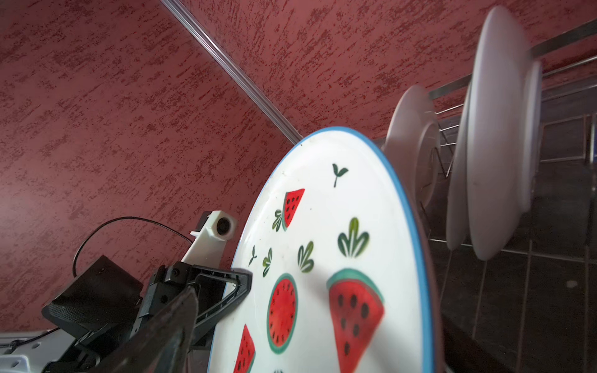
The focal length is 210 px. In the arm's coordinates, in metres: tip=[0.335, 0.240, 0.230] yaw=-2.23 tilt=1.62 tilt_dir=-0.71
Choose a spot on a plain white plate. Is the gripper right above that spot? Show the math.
Plain white plate: at (502, 58)
Where the gripper would land: (316, 320)
Offset right in the picture ≈ 0.167 m
Offset up in the picture ≈ 0.084 m
Picture right, in the arm's axes = (cos(yaw), sin(yaw)) = (cos(-2.23), sin(-2.23)) = (-0.612, -0.790)
Picture up, in the arm's axes = (-sin(yaw), cos(yaw)) = (0.790, -0.612)
Move = offset right × picture right + offset up × picture up = 0.167 × (-0.612, -0.790) + 0.084 × (0.790, -0.612) = (-0.036, -0.183) m
Goal = tip + move = (0.335, 0.240) + (-0.036, -0.183) = (0.299, 0.057) m
Distance to move = √((-0.036)² + (-0.183)²) = 0.187 m
Lined up (within 0.02 m)? 0.187 ≥ 0.02, so no
